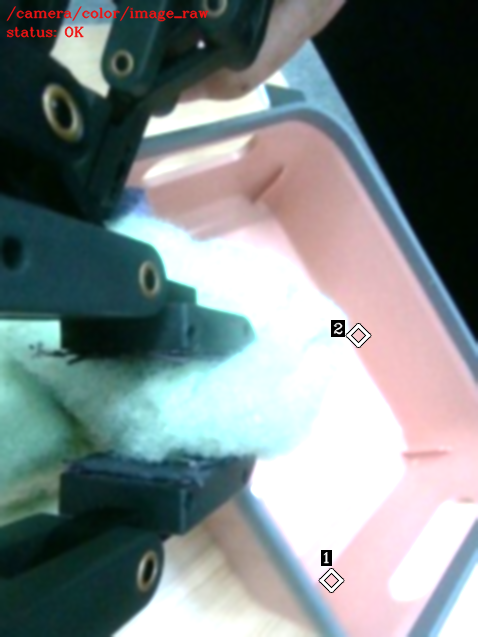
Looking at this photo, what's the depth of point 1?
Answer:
Roughly 26.2 cm
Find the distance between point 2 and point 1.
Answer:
Roughly 16.9 cm
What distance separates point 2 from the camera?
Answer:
Roughly 34.0 cm
